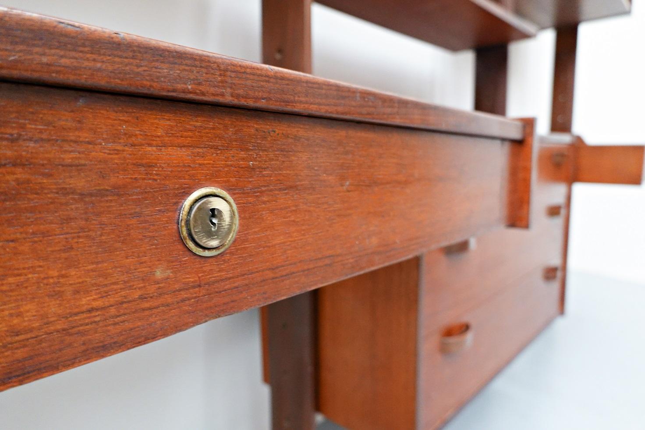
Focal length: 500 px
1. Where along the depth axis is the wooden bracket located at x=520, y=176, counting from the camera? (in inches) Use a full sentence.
Relative to the camera, the wooden bracket located at x=520, y=176 sits at a depth of 28 inches.
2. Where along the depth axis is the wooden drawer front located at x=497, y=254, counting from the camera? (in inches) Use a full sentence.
Relative to the camera, the wooden drawer front located at x=497, y=254 sits at a depth of 37 inches.
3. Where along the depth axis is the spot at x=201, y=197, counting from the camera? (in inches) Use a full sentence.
Relative to the camera, the spot at x=201, y=197 sits at a depth of 15 inches.
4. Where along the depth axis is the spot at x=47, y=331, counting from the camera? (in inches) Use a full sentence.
Relative to the camera, the spot at x=47, y=331 sits at a depth of 14 inches.
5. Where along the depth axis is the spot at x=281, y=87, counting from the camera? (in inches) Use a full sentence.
Relative to the camera, the spot at x=281, y=87 sits at a depth of 16 inches.
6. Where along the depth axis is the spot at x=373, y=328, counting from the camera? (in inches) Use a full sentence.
Relative to the camera, the spot at x=373, y=328 sits at a depth of 30 inches.
